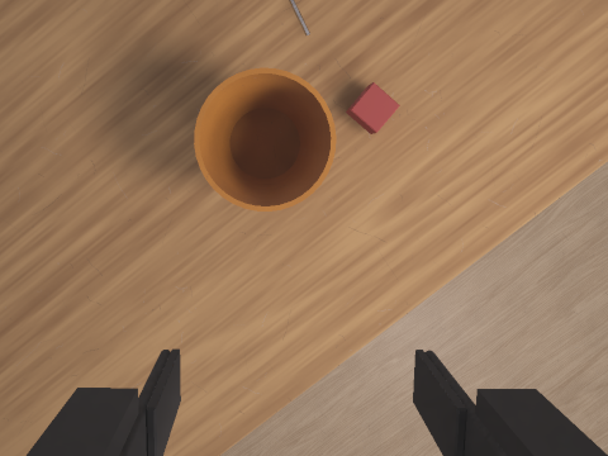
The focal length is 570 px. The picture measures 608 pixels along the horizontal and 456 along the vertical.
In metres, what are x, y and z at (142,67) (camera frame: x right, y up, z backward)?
(-0.114, 0.113, -0.397)

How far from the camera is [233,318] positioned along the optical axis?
425 millimetres

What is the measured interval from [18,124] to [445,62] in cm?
30.8

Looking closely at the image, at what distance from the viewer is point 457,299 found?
1.179 meters

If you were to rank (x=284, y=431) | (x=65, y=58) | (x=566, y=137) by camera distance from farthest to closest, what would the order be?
1. (x=284, y=431)
2. (x=566, y=137)
3. (x=65, y=58)

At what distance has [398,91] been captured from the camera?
41.2 cm

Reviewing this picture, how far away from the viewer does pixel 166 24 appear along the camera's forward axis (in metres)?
0.395

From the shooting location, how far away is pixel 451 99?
41.5 cm

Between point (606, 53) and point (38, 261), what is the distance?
0.437 meters

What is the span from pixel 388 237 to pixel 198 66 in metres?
0.185

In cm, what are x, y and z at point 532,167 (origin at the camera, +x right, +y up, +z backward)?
(16.7, 4.4, -42.6)

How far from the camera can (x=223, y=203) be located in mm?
413

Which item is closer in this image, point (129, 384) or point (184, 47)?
point (184, 47)

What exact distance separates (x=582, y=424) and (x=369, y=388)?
46.1 centimetres

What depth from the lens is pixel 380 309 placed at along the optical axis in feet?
1.418

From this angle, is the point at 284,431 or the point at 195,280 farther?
the point at 284,431

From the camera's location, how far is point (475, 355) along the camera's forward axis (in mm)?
1197
